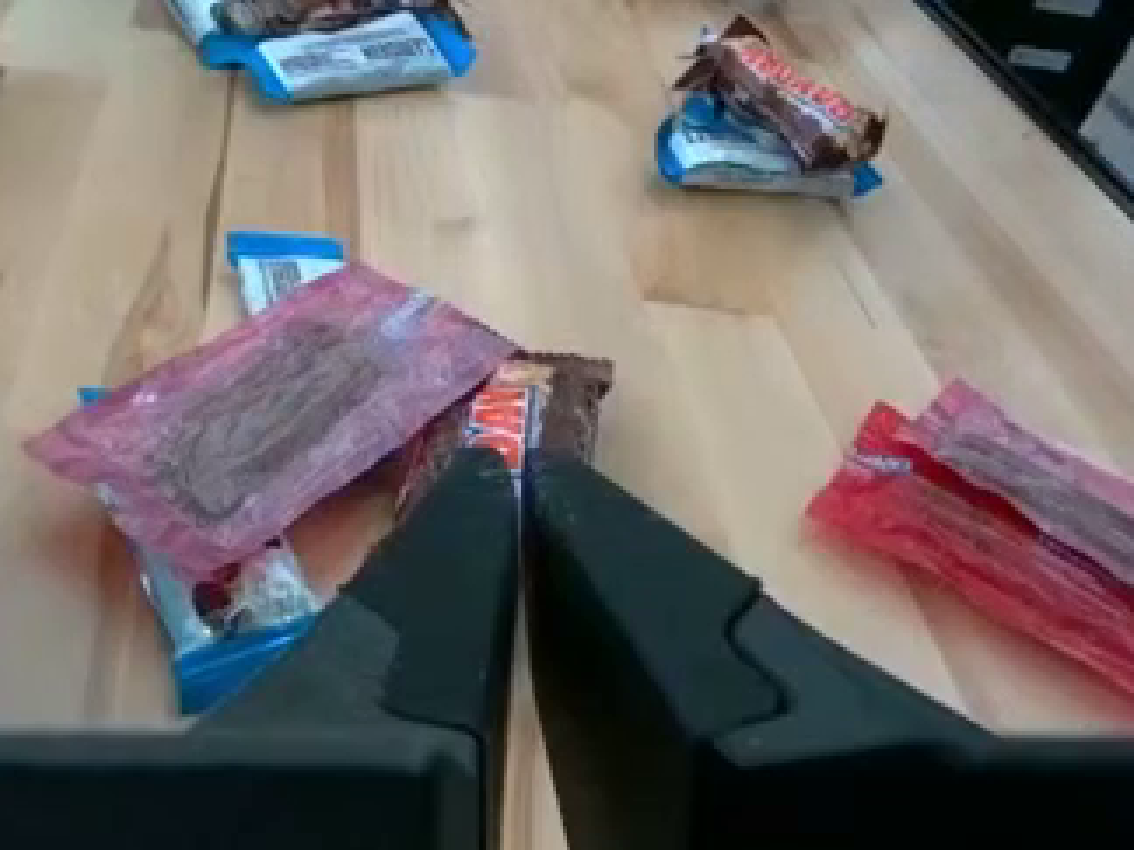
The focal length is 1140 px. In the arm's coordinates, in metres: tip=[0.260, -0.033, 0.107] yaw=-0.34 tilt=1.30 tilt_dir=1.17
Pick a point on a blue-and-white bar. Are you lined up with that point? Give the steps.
Blue-and-white bar: at (204, 610)
Where the gripper would land, going straight down: below the picture
Error right in the picture: about -0.033 m
Error up in the picture: about 0.068 m
Picture right, in the arm's axes = (cos(yaw), sin(yaw)) = (cos(-0.34), sin(-0.34)) = (0.943, -0.333)
Picture up, in the arm's axes = (-sin(yaw), cos(yaw)) = (0.333, 0.943)
Move = error right * picture right + error up * picture up = -0.033 * (0.943, -0.333) + 0.068 * (0.333, 0.943) = (-0.008, 0.075) m
New position = tip + move = (0.260, -0.033) + (-0.008, 0.075) = (0.252, 0.042) m
Length of the move = sqrt((-0.008)^2 + 0.075^2) = 0.075 m
Lined up (within 0.02 m)? 0.075 >= 0.02, so no
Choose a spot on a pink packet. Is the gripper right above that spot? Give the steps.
Pink packet: at (278, 400)
Where the gripper would land, going straight down: below the picture
Error right in the picture: about -0.025 m
Error up in the picture: about 0.124 m
Picture right, in the arm's axes = (cos(yaw), sin(yaw)) = (cos(-0.34), sin(-0.34)) = (0.943, -0.333)
Picture up, in the arm's axes = (-sin(yaw), cos(yaw)) = (0.333, 0.943)
Move = error right * picture right + error up * picture up = -0.025 * (0.943, -0.333) + 0.124 * (0.333, 0.943) = (0.018, 0.125) m
New position = tip + move = (0.260, -0.033) + (0.018, 0.125) = (0.278, 0.092) m
Length of the move = sqrt(0.018^2 + 0.125^2) = 0.126 m
Lined up (within 0.02 m)? 0.126 >= 0.02, so no
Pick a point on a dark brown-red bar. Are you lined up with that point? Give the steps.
Dark brown-red bar: at (505, 407)
Where the gripper would land, going straight down: below the picture
Error right in the picture: about 0.030 m
Error up in the picture: about 0.133 m
Picture right, in the arm's axes = (cos(yaw), sin(yaw)) = (cos(-0.34), sin(-0.34)) = (0.943, -0.333)
Picture up, in the arm's axes = (-sin(yaw), cos(yaw)) = (0.333, 0.943)
Move = error right * picture right + error up * picture up = 0.030 * (0.943, -0.333) + 0.133 * (0.333, 0.943) = (0.073, 0.115) m
New position = tip + move = (0.260, -0.033) + (0.073, 0.115) = (0.333, 0.082) m
Length of the move = sqrt(0.073^2 + 0.115^2) = 0.136 m
Lined up (within 0.02 m)? 0.136 >= 0.02, so no
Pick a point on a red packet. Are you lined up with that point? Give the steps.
Red packet: at (1090, 547)
Where the gripper would land, going straight down: below the picture
Error right in the picture: about 0.179 m
Error up in the picture: about 0.113 m
Picture right, in the arm's axes = (cos(yaw), sin(yaw)) = (cos(-0.34), sin(-0.34)) = (0.943, -0.333)
Picture up, in the arm's axes = (-sin(yaw), cos(yaw)) = (0.333, 0.943)
Move = error right * picture right + error up * picture up = 0.179 * (0.943, -0.333) + 0.113 * (0.333, 0.943) = (0.206, 0.047) m
New position = tip + move = (0.260, -0.033) + (0.206, 0.047) = (0.466, 0.014) m
Length of the move = sqrt(0.206^2 + 0.047^2) = 0.211 m
Lined up (within 0.02 m)? 0.211 >= 0.02, so no
